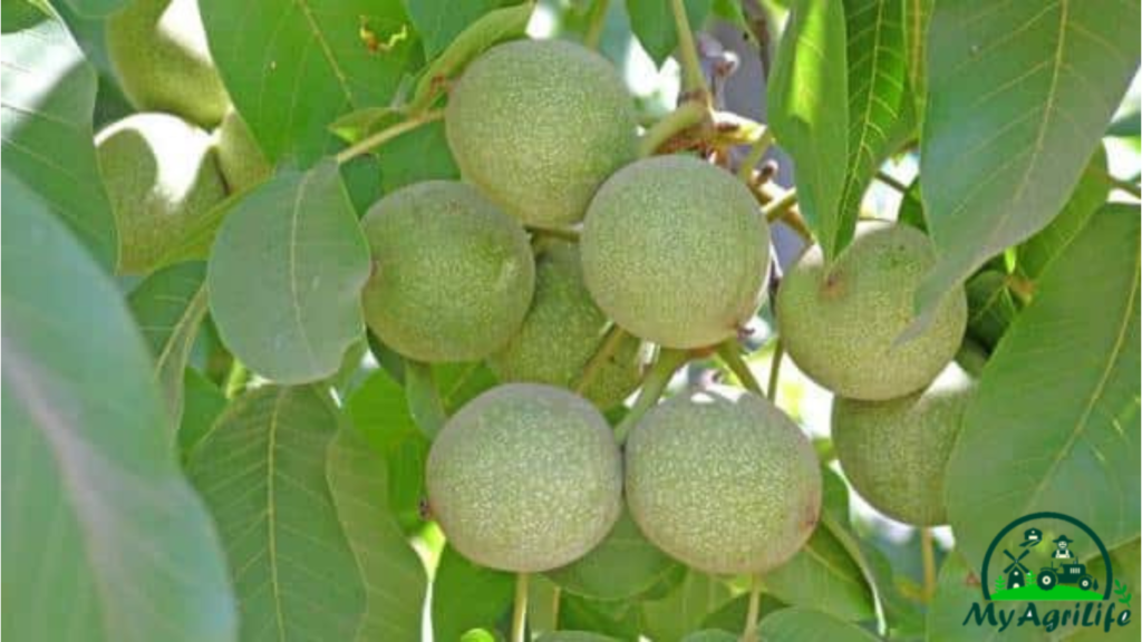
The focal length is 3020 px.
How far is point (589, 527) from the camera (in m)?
0.733
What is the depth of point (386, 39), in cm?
80.3
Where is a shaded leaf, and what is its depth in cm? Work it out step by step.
Pixel: (291, 275)
Edge pixels: (280, 380), (300, 173)
Size in the image = √((300 − 280)² + (380 − 173)²) = 208 px
Real size ≈ 4.8 cm
Depth = focal length × real size / size in the image = 3020 × 4.8 / 208 = 69.7 cm
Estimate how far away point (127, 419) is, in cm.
50.9
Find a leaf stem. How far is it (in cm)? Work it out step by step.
Pixel: (387, 135)
Edge pixels: (337, 158), (443, 109)
Size in the image = √((443 − 337)² + (158 − 109)²) = 117 px
Real size ≈ 3.0 cm
Depth = focal length × real size / size in the image = 3020 × 3.0 / 117 = 77.4 cm
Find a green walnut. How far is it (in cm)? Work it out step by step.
Pixel: (524, 477)
Edge pixels: (428, 496), (620, 461)
Size in the image = √((620 − 428)² + (496 − 461)²) = 195 px
Real size ≈ 4.7 cm
Depth = focal length × real size / size in the image = 3020 × 4.7 / 195 = 72.8 cm
